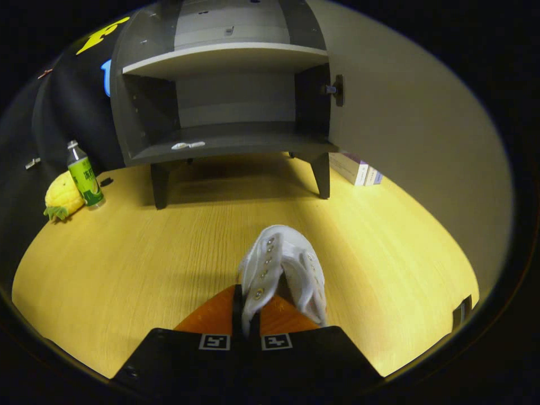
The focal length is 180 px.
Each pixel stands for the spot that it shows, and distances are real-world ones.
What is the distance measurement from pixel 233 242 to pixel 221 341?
0.193 m

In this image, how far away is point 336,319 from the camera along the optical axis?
0.151m

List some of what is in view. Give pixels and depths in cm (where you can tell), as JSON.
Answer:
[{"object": "open shoe cabinet", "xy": [227, 100], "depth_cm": 39.5}, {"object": "bottle", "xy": [85, 175]}, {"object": "wooden tabletop", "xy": [120, 265], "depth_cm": 18.8}]

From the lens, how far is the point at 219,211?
30.6 cm

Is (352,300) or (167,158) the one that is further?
(167,158)

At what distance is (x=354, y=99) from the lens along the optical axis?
0.181m

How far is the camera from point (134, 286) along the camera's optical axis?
0.542 ft

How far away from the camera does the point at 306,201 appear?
0.338 meters

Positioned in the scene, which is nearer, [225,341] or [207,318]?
[225,341]

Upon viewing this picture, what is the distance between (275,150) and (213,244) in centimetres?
18.0

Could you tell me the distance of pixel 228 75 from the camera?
34.4 cm

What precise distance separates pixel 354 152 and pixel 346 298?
20.3 cm

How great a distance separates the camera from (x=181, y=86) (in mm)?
338

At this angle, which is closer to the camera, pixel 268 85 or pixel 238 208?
pixel 238 208

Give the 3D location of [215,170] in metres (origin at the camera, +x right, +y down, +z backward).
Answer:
(-0.139, -0.097, -0.452)

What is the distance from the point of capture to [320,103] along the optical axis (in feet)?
0.950

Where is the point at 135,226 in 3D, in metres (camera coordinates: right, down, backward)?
(-0.237, 0.047, -0.263)

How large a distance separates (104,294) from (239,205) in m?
0.283
